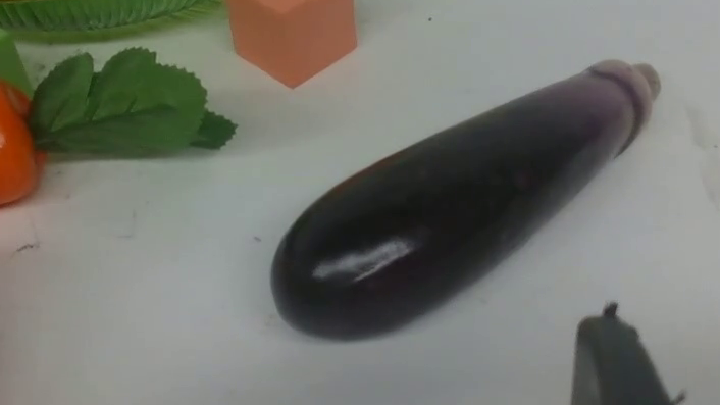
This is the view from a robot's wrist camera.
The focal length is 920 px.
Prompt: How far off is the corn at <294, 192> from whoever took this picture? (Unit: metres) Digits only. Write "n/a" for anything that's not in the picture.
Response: n/a

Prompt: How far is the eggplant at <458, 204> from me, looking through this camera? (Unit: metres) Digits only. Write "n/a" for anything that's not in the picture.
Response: 0.259

